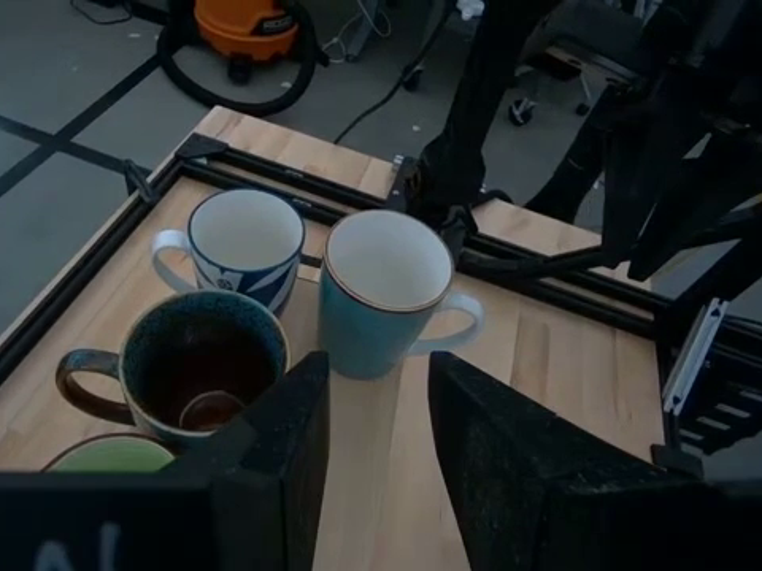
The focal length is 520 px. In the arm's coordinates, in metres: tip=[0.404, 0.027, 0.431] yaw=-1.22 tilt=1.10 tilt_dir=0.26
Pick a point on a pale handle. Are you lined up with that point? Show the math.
Pale handle: pixel (169, 240)
Spot straight below the gripper: below the picture
Error right in the picture ~ -0.107 m
Error up in the picture ~ 0.221 m
Picture right, in the arm's axes = (cos(yaw), sin(yaw)) = (cos(-1.22), sin(-1.22)) = (0.344, -0.939)
Picture up, in the arm's axes = (-sin(yaw), cos(yaw)) = (0.939, 0.344)
Move = error right * picture right + error up * picture up = -0.107 * (0.344, -0.939) + 0.221 * (0.939, 0.344) = (0.171, 0.176) m
Goal = tip + move = (0.404, 0.027) + (0.171, 0.176) = (0.575, 0.203) m
Length of the move = sqrt(0.171**2 + 0.176**2) = 0.245 m
Lined up (within 0.02 m)? 0.245 >= 0.02, so no
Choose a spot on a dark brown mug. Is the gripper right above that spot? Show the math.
Dark brown mug: pixel (203, 357)
Spot straight below the gripper: below the picture
Error right in the picture ~ -0.071 m
Error up in the picture ~ 0.153 m
Picture right, in the arm's axes = (cos(yaw), sin(yaw)) = (cos(-1.22), sin(-1.22)) = (0.344, -0.939)
Picture up, in the arm's axes = (-sin(yaw), cos(yaw)) = (0.939, 0.344)
Move = error right * picture right + error up * picture up = -0.071 * (0.344, -0.939) + 0.153 * (0.939, 0.344) = (0.119, 0.119) m
Goal = tip + move = (0.404, 0.027) + (0.119, 0.119) = (0.523, 0.146) m
Length of the move = sqrt(0.119**2 + 0.119**2) = 0.168 m
Lined up (within 0.02 m)? 0.168 >= 0.02, so no
